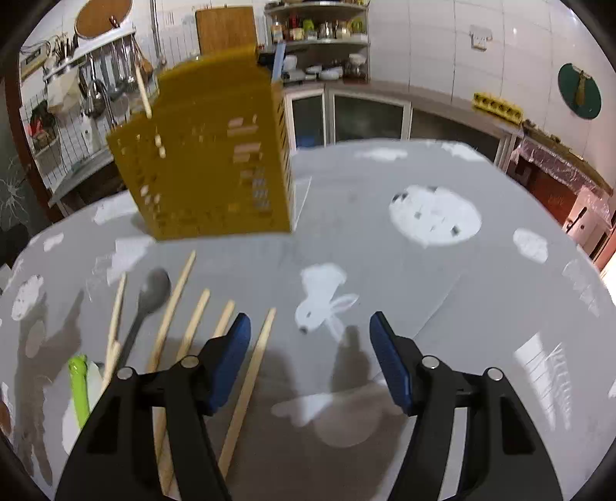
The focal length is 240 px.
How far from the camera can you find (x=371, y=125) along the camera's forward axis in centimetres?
115.2

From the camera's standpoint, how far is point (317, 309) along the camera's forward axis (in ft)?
0.508

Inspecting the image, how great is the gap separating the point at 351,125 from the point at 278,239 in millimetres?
1308

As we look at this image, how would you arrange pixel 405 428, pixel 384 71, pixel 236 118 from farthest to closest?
pixel 384 71, pixel 236 118, pixel 405 428

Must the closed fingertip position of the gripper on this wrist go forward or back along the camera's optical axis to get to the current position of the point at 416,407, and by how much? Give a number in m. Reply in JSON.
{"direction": "back", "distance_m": 0.069}

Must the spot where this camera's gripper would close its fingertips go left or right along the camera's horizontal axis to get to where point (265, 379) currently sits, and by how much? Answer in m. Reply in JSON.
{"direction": "left", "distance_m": 0.027}

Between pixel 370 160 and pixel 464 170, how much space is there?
15.2 cm

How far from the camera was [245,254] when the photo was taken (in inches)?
7.67

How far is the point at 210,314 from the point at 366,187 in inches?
7.94

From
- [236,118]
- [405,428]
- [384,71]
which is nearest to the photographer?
[405,428]

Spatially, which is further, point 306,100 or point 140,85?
point 306,100

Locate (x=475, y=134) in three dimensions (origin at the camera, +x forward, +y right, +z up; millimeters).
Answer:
(765, 739, 527)

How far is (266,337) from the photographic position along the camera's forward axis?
14.2 cm

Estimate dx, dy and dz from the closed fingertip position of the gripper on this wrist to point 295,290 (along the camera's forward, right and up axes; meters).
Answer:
(0.037, -0.011, 0.010)

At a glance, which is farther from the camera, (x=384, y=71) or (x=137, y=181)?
(x=384, y=71)

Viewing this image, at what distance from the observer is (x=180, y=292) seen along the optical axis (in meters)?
0.168

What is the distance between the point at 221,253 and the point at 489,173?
40.3 cm

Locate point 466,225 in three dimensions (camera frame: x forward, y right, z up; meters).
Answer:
(0.204, 0.161, 0.029)

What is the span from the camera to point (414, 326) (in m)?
0.140

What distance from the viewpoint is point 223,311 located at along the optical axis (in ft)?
0.505

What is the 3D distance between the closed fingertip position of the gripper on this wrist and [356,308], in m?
0.039

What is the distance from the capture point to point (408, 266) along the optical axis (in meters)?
0.174

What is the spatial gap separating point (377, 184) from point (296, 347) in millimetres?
197

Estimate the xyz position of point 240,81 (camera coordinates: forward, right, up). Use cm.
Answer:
(17.3, -6.4, 16.0)

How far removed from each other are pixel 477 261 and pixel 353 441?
173 millimetres

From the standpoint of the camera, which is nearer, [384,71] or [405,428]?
[405,428]

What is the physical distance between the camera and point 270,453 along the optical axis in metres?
0.092
